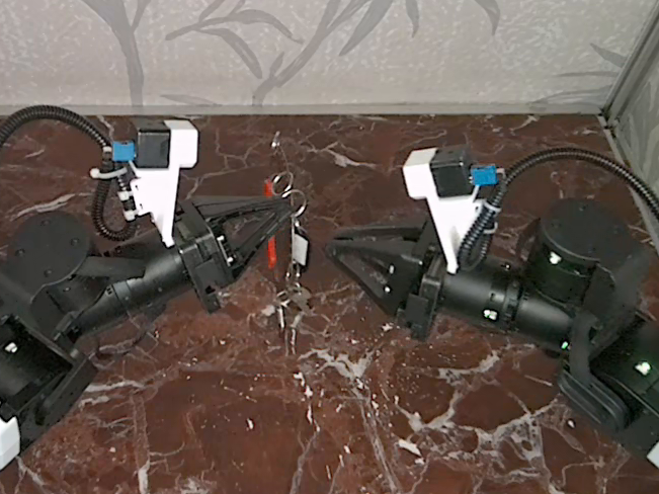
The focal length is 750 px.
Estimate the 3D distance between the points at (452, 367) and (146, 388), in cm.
39.1
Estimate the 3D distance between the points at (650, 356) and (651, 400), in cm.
3.5
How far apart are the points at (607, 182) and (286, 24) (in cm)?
55.5
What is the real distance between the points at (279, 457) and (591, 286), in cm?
49.2
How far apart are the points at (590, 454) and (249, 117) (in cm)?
68.5
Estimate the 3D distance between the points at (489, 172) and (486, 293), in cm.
9.5
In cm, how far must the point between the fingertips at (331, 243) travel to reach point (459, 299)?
11.6
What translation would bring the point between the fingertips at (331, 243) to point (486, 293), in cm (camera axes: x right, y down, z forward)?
10.9, 3.2, -7.0
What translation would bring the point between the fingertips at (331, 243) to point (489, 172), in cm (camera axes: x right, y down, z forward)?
10.3, -6.0, -9.4
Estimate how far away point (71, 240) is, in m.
0.51
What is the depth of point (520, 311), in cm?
56.0
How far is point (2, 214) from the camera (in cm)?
111.0
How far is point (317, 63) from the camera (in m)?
1.23
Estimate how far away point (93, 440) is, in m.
0.89
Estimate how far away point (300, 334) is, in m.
0.98
